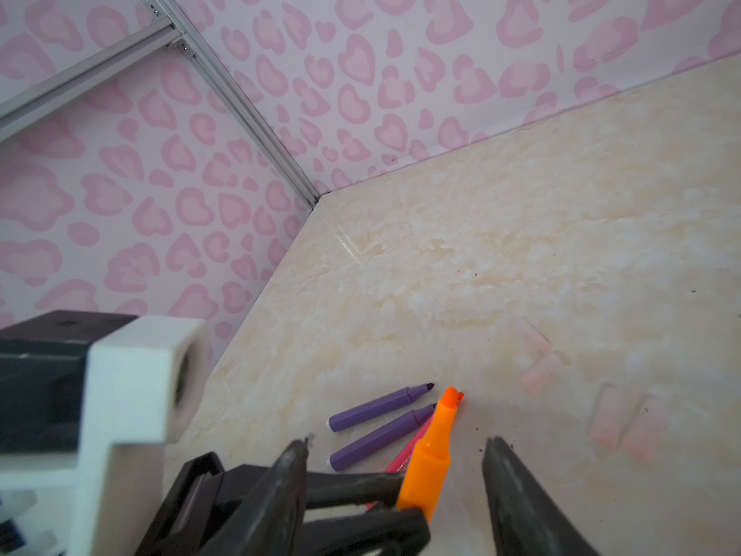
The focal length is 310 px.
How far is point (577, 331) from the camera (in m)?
0.27
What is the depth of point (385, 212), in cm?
56.4
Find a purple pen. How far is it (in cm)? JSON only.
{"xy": [403, 396], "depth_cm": 30.2}
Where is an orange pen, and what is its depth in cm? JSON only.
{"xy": [431, 460], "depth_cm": 12.3}
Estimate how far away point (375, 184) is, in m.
0.65
